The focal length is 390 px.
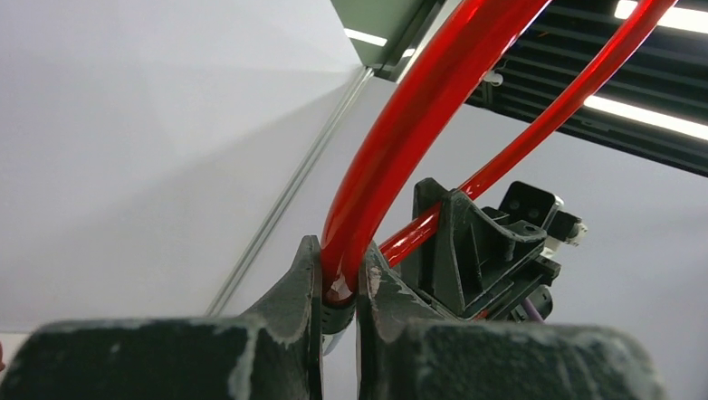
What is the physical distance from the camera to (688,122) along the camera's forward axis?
6.503ft

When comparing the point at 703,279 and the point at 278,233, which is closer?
the point at 703,279

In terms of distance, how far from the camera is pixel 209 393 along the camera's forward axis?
1.21 inches

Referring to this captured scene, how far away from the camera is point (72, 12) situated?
564 millimetres

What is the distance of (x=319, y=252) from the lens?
122 millimetres

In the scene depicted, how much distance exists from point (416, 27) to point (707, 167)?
1.777 metres

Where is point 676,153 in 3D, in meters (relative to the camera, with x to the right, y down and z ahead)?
(1.793, -0.259, 2.173)

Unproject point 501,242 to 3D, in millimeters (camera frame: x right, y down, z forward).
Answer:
(100, 29, 266)

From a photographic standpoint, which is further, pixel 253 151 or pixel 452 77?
pixel 253 151

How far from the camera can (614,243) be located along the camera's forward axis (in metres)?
0.801

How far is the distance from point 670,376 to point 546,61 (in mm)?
1970

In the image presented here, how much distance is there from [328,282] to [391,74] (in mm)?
1645

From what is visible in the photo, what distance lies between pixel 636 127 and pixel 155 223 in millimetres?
2498

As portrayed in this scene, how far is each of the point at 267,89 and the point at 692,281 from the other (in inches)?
37.86

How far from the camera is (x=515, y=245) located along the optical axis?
0.913 feet

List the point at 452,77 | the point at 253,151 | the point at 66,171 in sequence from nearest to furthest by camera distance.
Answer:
the point at 452,77 < the point at 66,171 < the point at 253,151

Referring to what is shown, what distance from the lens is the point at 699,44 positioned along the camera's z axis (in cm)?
173.4

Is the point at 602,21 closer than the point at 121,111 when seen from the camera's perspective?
No

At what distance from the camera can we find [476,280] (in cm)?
25.7

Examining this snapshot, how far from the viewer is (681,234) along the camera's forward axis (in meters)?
0.767

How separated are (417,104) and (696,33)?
7.417 feet

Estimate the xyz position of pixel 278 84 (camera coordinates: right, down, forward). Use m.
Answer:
(-0.186, -0.285, 0.958)

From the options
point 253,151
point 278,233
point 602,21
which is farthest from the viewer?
point 602,21
